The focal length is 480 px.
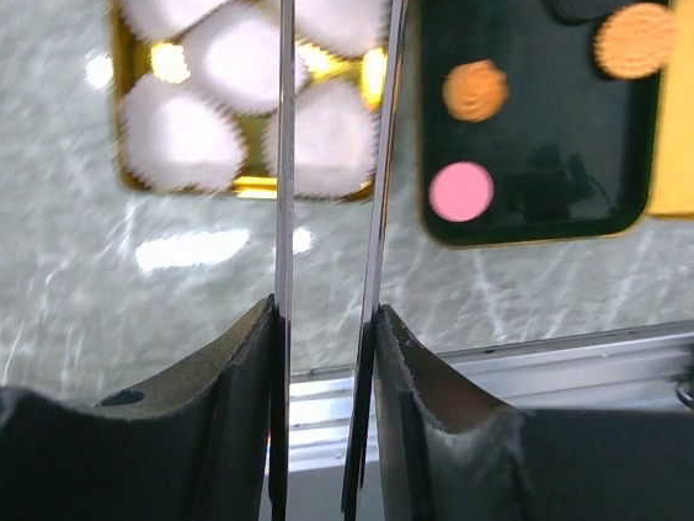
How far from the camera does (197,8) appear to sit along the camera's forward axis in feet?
0.991

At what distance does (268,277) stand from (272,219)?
0.157 ft

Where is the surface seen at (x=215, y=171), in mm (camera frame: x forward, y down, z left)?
(340, -63, 93)

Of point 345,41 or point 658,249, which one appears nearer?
point 345,41

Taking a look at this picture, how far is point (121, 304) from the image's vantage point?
1.273ft

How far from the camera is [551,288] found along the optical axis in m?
0.404

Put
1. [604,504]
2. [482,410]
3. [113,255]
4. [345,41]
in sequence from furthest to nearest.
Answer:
[113,255] → [345,41] → [482,410] → [604,504]

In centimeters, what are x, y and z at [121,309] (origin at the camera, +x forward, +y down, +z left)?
(38.9, 4.0, 18.3)

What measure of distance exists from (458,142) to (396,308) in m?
0.141

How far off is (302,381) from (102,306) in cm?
17.5

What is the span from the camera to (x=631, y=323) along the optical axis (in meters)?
0.418

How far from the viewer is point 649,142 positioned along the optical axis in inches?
14.04

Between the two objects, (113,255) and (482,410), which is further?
(113,255)

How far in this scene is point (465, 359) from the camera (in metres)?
0.420

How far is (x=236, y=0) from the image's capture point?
0.993ft

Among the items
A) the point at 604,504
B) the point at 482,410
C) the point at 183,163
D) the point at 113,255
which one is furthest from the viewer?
the point at 113,255

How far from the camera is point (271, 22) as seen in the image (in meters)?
0.309

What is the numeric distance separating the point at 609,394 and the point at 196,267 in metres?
0.382

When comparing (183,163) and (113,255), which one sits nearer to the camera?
(183,163)

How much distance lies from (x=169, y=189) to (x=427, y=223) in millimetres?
188

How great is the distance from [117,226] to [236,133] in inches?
4.91

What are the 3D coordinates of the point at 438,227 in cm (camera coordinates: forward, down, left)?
(37.3, -2.6, -7.1)

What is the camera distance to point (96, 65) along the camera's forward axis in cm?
33.5
